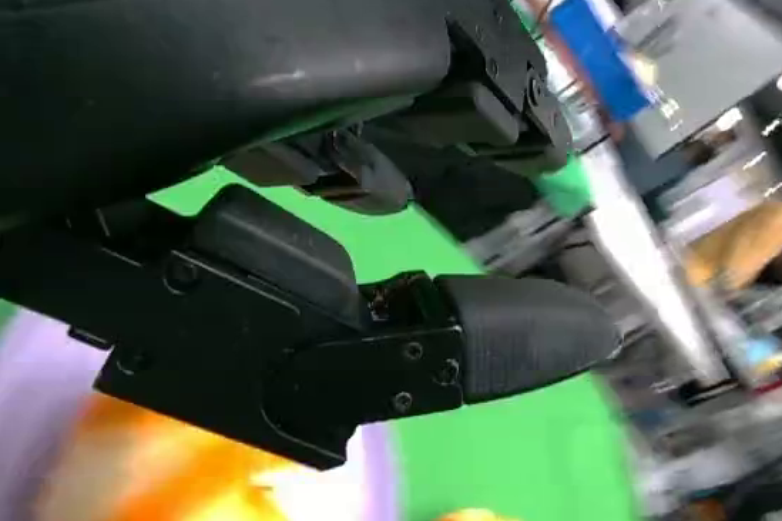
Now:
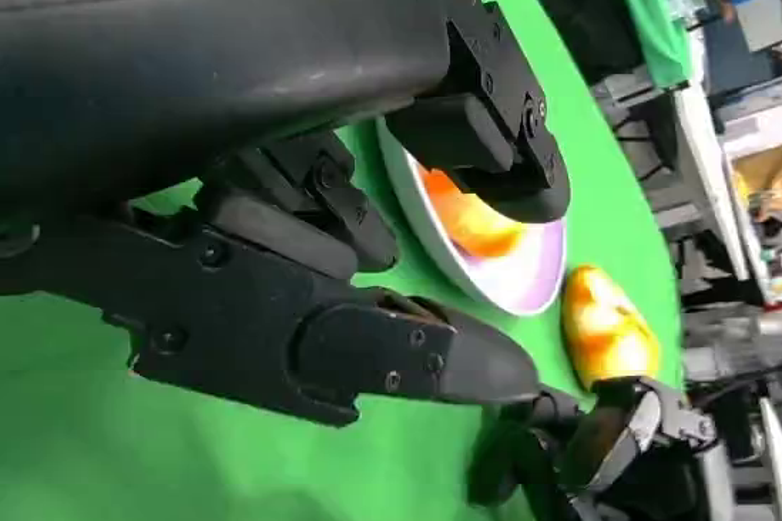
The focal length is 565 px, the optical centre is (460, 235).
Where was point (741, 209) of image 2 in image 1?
[701, 297]
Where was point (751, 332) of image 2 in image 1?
[746, 422]
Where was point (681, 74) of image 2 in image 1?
[583, 199]
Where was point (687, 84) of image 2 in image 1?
[592, 208]
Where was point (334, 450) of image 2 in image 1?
out of view
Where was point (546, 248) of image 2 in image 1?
out of view
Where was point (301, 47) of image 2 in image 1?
on the gripper
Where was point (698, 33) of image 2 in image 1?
[597, 150]
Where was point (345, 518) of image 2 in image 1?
out of view
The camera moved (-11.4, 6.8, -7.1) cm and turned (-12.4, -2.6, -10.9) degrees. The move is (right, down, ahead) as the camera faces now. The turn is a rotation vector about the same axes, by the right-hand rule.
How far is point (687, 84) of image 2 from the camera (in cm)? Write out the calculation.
Same point in image 1: (592, 208)
Lens distortion: small
With the camera's turn undone = (592, 208) rotated by (12.4, 2.6, 10.9) degrees = (638, 111)
Shift in x = 638 - 687 = -49 px
Pixels from centre = 638 - 460 = 178 px
Depth = (focal length × move right - pixels from centre × move ahead) / shift = (565 × (-11.4) - 178 × (-7.1)) / (-49) = (-6441 - (-1263.8)) / (-49) = -5177.2 / (-49) = 105.7 cm
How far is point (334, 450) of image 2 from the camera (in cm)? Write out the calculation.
Same point in image 1: out of view, so can't triangulate
Depth by eye ≈ 20.0 cm
